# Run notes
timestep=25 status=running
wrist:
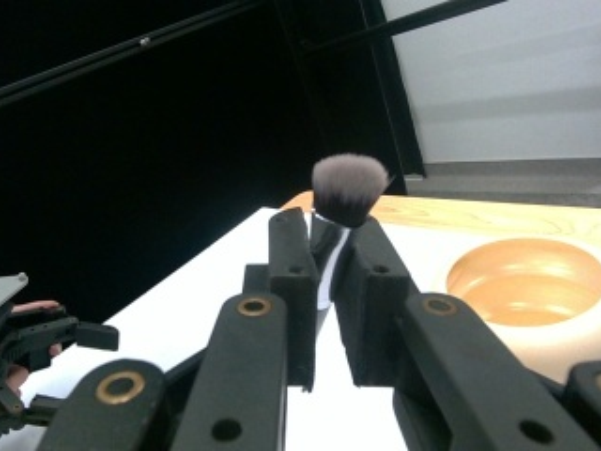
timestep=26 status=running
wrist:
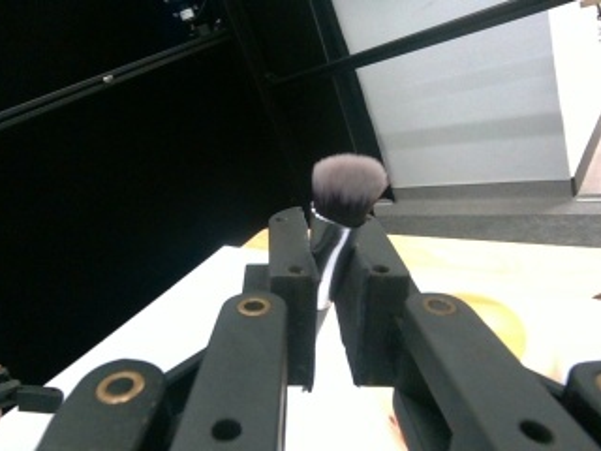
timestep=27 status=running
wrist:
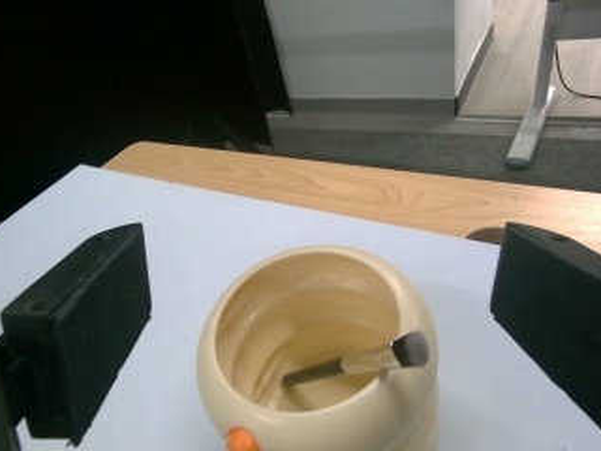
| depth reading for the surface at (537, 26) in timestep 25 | 1.39 meters |
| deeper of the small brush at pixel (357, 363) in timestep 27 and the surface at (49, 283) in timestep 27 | the small brush at pixel (357, 363) in timestep 27 |
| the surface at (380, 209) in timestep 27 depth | 0.39 meters |
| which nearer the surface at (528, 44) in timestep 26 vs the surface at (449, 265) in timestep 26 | the surface at (449, 265) in timestep 26 |
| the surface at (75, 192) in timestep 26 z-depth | 1.12 meters |
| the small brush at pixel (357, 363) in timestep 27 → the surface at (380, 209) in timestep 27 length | 0.26 meters |
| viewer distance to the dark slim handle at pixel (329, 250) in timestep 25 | 0.09 meters |
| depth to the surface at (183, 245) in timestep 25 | 1.32 meters |
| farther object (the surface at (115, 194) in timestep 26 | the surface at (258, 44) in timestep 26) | the surface at (258, 44) in timestep 26 |
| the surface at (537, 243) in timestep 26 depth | 1.41 meters |
